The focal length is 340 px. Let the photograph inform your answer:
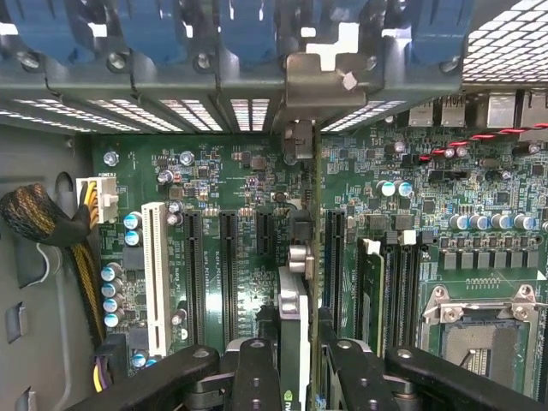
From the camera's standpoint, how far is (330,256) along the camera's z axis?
7.79 inches

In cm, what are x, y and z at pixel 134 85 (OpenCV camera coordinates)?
(-3.4, -3.1, 8.3)

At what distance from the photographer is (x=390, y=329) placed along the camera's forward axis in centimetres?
20.8

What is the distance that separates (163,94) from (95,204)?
9.9 cm

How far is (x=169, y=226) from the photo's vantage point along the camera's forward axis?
0.192 m

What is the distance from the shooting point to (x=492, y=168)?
0.201 metres

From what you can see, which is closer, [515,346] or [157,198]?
[157,198]

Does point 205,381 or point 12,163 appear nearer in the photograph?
point 205,381

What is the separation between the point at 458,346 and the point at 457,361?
1.1 centimetres

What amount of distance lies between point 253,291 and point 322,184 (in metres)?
0.075

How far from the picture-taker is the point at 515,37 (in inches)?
4.07

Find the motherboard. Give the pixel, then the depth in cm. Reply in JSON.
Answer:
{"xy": [240, 180], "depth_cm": 19.4}

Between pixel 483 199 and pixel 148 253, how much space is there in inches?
7.83

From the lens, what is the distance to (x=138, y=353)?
197 mm

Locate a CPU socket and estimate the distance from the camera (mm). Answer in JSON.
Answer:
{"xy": [488, 334], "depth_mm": 211}

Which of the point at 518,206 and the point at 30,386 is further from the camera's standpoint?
the point at 518,206

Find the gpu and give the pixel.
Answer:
[293,312]

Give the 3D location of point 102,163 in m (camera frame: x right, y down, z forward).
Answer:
(-0.096, -0.026, 0.189)

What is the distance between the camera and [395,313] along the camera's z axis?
20.6cm

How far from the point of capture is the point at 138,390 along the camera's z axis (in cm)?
7.8
